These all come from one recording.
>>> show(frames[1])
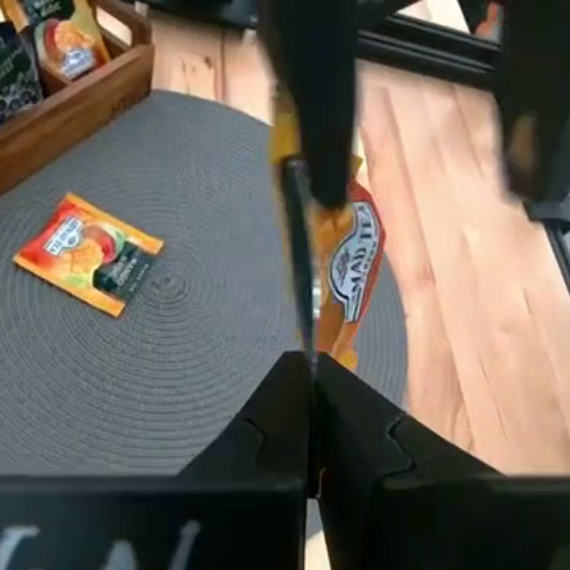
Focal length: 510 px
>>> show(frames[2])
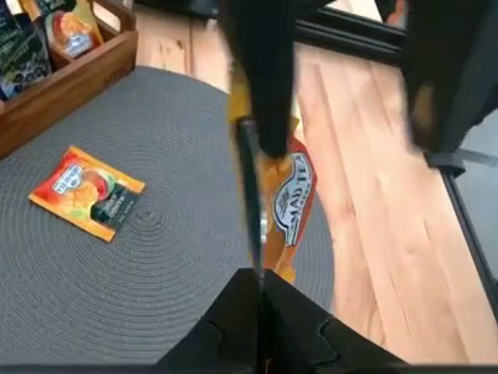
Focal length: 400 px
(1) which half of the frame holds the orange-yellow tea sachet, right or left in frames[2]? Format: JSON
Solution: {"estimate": "left"}
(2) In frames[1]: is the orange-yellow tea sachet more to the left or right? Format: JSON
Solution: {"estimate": "left"}
